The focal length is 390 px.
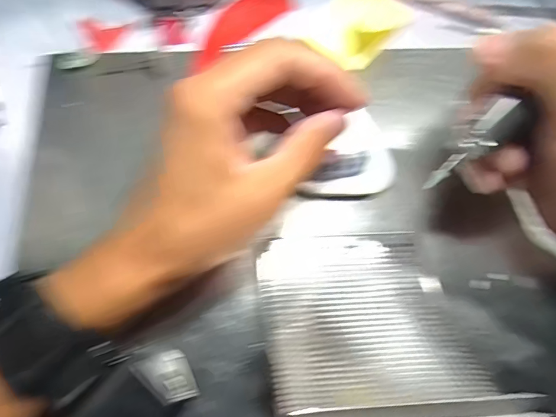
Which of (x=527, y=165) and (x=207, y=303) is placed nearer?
(x=527, y=165)

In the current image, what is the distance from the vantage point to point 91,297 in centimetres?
16.8

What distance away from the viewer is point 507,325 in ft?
0.82

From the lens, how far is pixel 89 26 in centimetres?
28.6

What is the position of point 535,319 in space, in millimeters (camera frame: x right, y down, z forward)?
(152, 66, 248)

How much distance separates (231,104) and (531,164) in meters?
0.15

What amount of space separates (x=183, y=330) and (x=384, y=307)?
4.54 inches

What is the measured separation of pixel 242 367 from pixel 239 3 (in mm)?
267

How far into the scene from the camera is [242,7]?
30.8 cm

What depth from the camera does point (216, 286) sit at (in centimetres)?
23.8

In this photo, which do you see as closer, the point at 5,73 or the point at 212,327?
the point at 212,327

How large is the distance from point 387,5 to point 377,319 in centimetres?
24.4

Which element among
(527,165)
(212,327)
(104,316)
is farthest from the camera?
(212,327)

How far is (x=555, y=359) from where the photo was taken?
241mm

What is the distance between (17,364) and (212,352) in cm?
9.9

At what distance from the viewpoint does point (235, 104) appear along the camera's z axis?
0.17 metres

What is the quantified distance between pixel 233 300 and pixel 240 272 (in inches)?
0.66

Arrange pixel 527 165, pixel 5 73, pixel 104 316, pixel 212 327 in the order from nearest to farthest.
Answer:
pixel 104 316
pixel 527 165
pixel 212 327
pixel 5 73

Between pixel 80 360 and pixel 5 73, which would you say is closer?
pixel 80 360

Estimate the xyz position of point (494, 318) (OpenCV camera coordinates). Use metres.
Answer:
(0.129, 0.066, 0.249)

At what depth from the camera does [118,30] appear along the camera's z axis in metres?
0.29

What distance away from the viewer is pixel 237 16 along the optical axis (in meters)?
0.31

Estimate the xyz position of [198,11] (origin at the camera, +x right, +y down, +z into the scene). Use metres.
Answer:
(-0.063, -0.153, 0.299)
